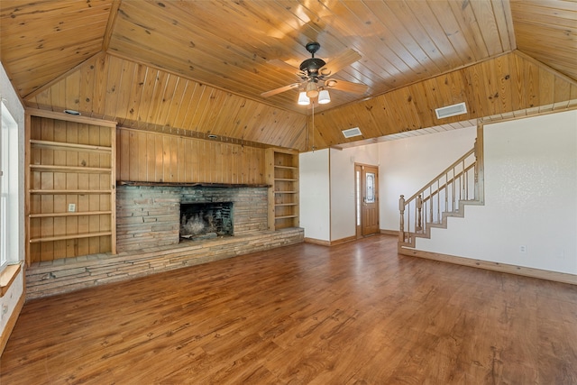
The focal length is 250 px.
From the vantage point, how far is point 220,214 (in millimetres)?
5727

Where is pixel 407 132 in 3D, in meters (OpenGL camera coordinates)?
(2.19, 1.12, -4.61)

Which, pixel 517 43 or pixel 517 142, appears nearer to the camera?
pixel 517 43

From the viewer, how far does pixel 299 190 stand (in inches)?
265

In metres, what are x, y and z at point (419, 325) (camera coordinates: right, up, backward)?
(1.29, -1.30, -2.46)

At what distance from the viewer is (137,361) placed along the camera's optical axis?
196 cm

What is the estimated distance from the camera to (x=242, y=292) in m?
3.29

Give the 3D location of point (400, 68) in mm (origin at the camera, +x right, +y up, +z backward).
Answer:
(1537, 1704, -3420)

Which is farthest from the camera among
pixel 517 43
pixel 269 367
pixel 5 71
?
pixel 517 43

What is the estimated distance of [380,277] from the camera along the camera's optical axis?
12.6 ft

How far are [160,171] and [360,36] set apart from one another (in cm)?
388

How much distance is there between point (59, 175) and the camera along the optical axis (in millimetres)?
3658

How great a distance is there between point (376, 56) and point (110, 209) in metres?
4.50

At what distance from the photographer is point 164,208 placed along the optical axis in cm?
462

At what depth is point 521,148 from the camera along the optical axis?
393 centimetres

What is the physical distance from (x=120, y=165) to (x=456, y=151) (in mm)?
7589

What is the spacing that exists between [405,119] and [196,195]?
419cm

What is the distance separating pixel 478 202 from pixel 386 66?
288 cm

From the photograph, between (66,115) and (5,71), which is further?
(66,115)

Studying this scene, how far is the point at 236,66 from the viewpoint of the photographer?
337 centimetres

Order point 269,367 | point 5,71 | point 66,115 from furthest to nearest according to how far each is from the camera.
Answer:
1. point 66,115
2. point 5,71
3. point 269,367

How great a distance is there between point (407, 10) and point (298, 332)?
3.22m

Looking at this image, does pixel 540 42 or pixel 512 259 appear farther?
pixel 512 259
